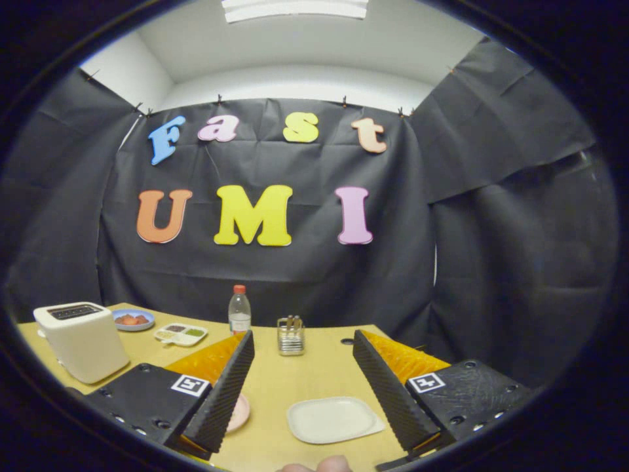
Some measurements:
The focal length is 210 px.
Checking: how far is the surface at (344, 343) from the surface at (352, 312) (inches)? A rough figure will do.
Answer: It's about 14 in.
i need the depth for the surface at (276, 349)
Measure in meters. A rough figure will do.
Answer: Depth: 0.55 m.
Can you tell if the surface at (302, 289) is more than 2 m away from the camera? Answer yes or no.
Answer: No.
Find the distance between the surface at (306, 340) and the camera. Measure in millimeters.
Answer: About 633 mm from the camera.
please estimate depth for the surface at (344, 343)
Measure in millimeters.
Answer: Somewhere near 599 mm.
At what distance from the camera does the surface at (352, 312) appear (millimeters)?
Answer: Looks like 941 mm.
